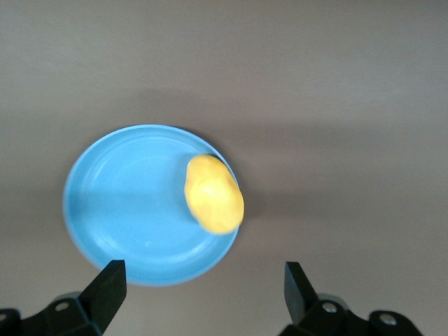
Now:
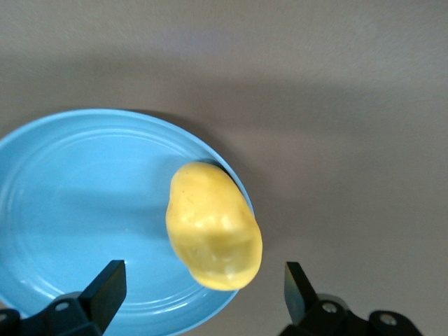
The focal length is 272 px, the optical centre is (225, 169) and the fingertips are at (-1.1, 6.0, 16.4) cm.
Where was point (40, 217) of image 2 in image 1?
[106, 193]
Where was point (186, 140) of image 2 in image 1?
[196, 142]
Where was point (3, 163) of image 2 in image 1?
[88, 159]
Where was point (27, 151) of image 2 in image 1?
[101, 152]
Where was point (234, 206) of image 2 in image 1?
[224, 176]
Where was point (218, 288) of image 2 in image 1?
[218, 232]
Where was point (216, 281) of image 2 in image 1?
[216, 226]
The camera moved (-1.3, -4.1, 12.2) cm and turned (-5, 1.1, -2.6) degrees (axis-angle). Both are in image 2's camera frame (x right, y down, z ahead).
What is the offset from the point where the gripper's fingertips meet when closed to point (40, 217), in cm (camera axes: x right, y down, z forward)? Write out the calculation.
In image 1: (106, 193)
Lens distortion: small
Without the rotation = (106, 193) rotated by (5, -1.1, 2.6) degrees = (100, 164)
Parallax in x = 100 − 40 = 60 px
Pixels from centre = 100 − 225 = -125 px
Depth = (focal length × move right − pixels from centre × move ahead) ÷ parallax = (272 × (-1.3) − (-125) × 12.2) ÷ 60 = (-353.6 − (-1525)) ÷ 60 = 1171.4 ÷ 60 = 19.5 cm
Right of the camera = (x − centre x) × depth ÷ focal length = (40 − 225) × 19.5 ÷ 272 = -13.3 cm
Down from the camera = (y − centre y) × depth ÷ focal length = (217 − 169) × 19.5 ÷ 272 = 3.4 cm
Offset = (right, down, depth) − fingertips = (-13.3, 3.4, 19.5) − (-1.1, 6.0, 16.4) = (-12.2, -2.6, 3.1) cm
Between the fingers? no
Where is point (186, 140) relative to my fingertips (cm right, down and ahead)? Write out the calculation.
In image 1: (196, 142)
Lens distortion: small
Without the rotation = (196, 142) rotated by (5, -1.1, 2.6) degrees = (192, 116)
Parallax in y = 116 − 140 = -24 px
Pixels from centre = 116 − 169 = -53 px
Depth = (focal length × move down − pixels from centre × move ahead) ÷ parallax = (272 × (-4.1) − (-53) × 12.2) ÷ (-24) = (-1115.2 − (-646.6)) ÷ (-24) = -468.6 ÷ (-24) = 19.5 cm
Right of the camera = (x − centre x) × depth ÷ focal length = (186 − 225) × 19.5 ÷ 272 = -2.8 cm
Down from the camera = (y − centre y) × depth ÷ focal length = (140 − 169) × 19.5 ÷ 272 = -2.1 cm
Offset = (right, down, depth) − fingertips = (-2.8, -2.1, 19.5) − (-1.1, 6.0, 16.4) = (-1.7, -8.1, 3.1) cm
Between the fingers? no
